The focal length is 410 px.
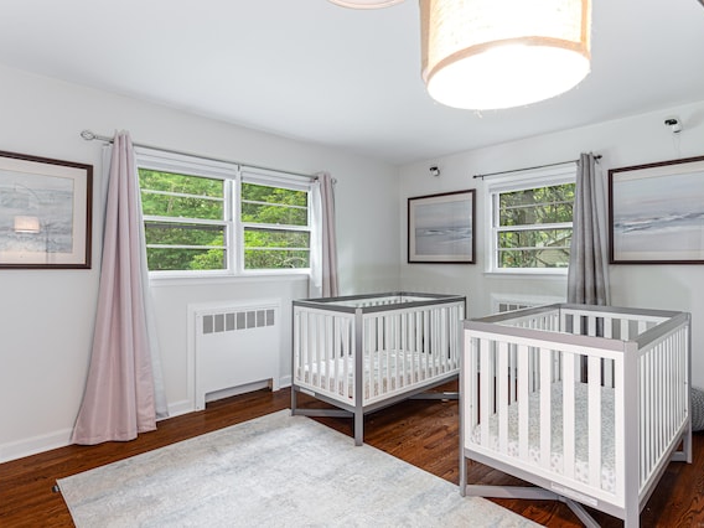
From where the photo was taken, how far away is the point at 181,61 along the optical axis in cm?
234

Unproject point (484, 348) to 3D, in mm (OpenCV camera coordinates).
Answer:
(641, 412, 2022)

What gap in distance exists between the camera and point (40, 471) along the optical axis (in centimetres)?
229

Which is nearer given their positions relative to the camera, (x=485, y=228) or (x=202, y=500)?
(x=202, y=500)

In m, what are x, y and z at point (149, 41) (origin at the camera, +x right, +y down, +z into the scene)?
(-1.05, -1.16, 2.13)

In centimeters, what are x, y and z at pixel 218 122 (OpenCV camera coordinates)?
(-108, -115, 333)

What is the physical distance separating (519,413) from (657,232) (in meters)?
2.22

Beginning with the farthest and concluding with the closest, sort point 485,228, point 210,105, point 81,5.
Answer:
point 485,228, point 210,105, point 81,5

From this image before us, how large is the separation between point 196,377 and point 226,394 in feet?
1.21

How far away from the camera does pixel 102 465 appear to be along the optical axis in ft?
7.71

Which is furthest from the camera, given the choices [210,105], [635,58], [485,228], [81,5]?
[485,228]

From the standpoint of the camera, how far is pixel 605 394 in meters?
2.37

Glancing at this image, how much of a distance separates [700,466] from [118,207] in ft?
12.6

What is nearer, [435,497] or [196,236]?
[435,497]

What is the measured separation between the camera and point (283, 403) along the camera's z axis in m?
3.39

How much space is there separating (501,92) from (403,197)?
409cm

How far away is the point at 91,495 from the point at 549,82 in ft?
8.50

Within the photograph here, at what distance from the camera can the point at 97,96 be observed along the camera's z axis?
272 cm

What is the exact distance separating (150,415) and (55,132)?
1.95 meters

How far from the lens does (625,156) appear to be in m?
3.32

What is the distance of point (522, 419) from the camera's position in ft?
6.14

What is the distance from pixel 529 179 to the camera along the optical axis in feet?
12.7

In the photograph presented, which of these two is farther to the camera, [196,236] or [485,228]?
[485,228]
